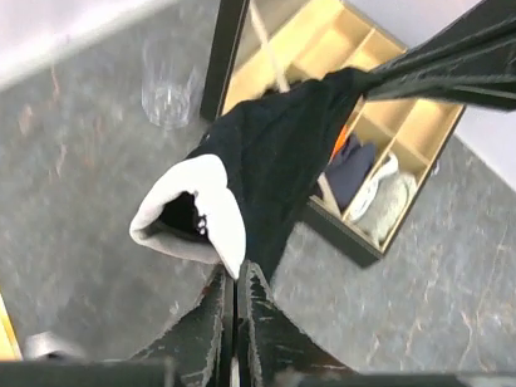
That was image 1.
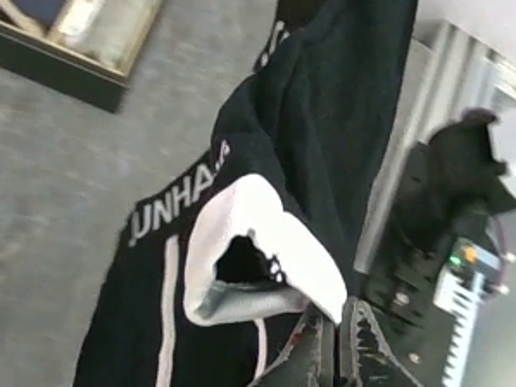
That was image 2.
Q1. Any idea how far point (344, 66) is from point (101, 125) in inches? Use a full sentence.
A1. The distance of point (344, 66) from point (101, 125) is about 17.0 inches.

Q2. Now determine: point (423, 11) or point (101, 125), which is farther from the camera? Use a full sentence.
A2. In terms of distance to the camera, between point (423, 11) and point (101, 125) the larger belongs to point (423, 11).

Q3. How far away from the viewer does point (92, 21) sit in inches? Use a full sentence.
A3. Point (92, 21) lies at roughly 23.2 inches from the camera.

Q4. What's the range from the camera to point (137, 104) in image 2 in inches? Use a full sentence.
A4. The distance from the camera to point (137, 104) in image 2 is 24.3 inches.

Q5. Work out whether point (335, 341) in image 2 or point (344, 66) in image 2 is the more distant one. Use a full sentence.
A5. Comparing how far point (335, 341) in image 2 and point (344, 66) in image 2 are from the camera, the farther is point (344, 66) in image 2.

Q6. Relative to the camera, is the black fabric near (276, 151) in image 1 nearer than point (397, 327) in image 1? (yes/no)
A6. yes

